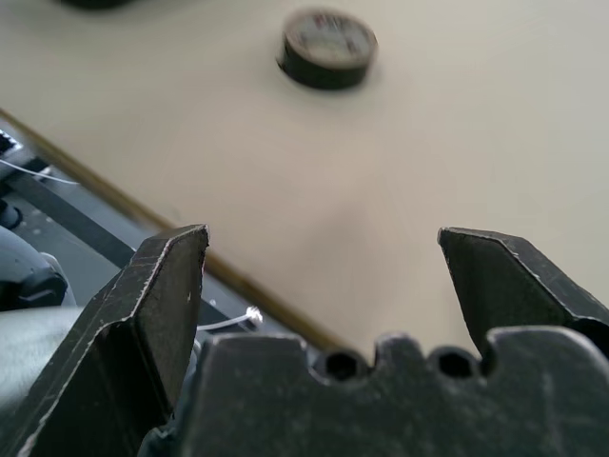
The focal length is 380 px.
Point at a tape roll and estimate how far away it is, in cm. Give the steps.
Pixel: (325, 48)
Endpoints: (282, 39), (372, 61)
Size in the image = √((372 - 282)² + (61 - 39)²) = 93 px
True size ≈ 5.0 cm
Depth = focal length × true size / size in the image = 380 × 5.0 / 93 = 20.4 cm
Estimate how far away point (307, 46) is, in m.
0.200
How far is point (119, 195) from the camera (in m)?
0.153
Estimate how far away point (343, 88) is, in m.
0.206
